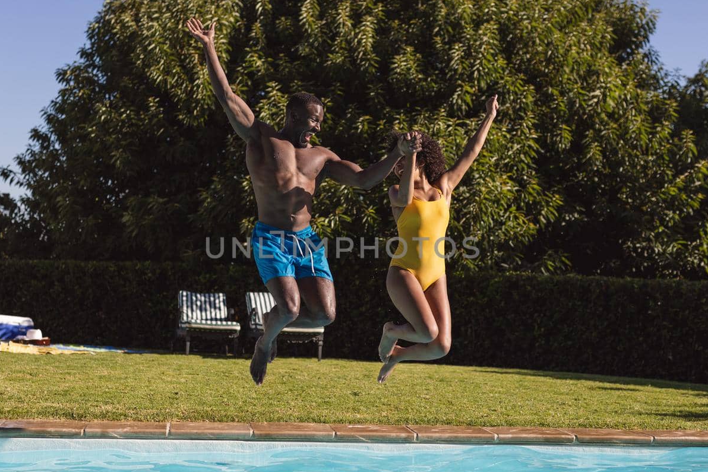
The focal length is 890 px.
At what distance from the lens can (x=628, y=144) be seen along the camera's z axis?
75.4ft

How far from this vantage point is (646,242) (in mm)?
22710

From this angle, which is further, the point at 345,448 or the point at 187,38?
the point at 187,38

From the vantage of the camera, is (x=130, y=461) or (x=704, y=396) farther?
(x=704, y=396)

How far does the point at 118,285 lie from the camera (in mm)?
21062

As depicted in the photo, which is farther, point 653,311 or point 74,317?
point 74,317

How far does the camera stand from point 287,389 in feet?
40.5

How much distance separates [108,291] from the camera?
21150 millimetres

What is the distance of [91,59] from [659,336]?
17.2 m

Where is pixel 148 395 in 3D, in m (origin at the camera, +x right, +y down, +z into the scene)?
(-2.56, 1.99, 11.02)

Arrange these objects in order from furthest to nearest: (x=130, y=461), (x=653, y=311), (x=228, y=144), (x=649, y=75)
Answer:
1. (x=649, y=75)
2. (x=228, y=144)
3. (x=653, y=311)
4. (x=130, y=461)

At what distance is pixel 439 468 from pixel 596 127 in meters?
15.8

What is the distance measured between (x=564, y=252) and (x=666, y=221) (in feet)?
8.76

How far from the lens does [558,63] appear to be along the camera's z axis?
22297 millimetres

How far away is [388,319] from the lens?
19.6 meters

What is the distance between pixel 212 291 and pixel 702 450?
13408 mm

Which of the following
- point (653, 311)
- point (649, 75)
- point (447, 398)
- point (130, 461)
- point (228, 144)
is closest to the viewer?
point (130, 461)

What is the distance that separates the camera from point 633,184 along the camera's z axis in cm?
2319

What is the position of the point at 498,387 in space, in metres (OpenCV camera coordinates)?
(2.24, 2.35, 13.85)

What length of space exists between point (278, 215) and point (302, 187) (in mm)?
272

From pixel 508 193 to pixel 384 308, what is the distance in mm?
3706

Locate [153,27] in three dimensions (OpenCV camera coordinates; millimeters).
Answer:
(-4789, -4978, 21277)

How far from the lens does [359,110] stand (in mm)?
20941
